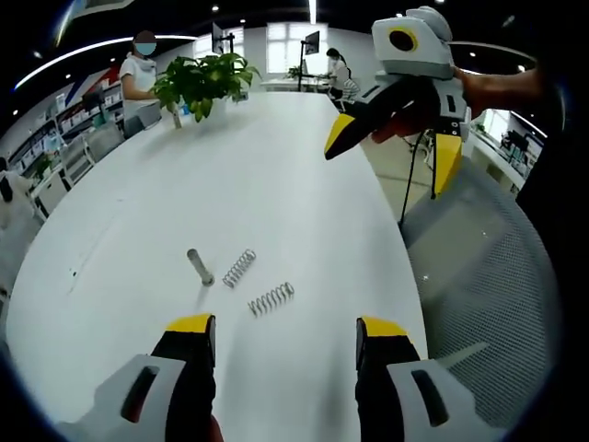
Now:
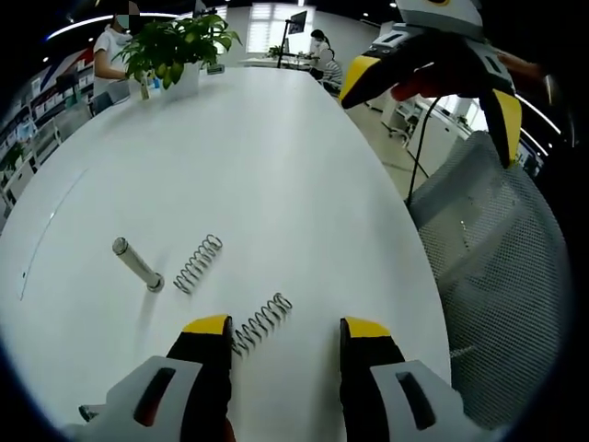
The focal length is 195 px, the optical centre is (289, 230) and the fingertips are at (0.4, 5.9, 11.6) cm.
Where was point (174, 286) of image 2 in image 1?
[222, 283]
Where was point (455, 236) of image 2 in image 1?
[448, 247]
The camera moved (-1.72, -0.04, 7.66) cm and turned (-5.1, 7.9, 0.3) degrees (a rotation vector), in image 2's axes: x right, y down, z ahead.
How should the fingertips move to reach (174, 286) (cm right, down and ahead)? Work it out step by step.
In image 1: (222, 283)
Lens distortion: too large to triangulate
Depth: about 13.0 cm
Right of the camera: about -9.1 cm
Down from the camera: about 4.5 cm
Offset = (right, down, depth) - fingertips = (-9.1, 4.5, 13.0) - (0.4, 5.9, 11.6) = (-9.5, -1.4, 1.4) cm
Between the fingers? no
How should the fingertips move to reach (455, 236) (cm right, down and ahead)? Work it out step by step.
In image 1: (448, 247)
Lens distortion: too large to triangulate
Depth: about 18.3 cm
Right of the camera: about 21.2 cm
Down from the camera: about 0.8 cm
Offset = (right, down, depth) - fingertips = (21.2, 0.8, 18.3) - (0.4, 5.9, 11.6) = (20.8, -5.1, 6.7) cm
Between the fingers? no
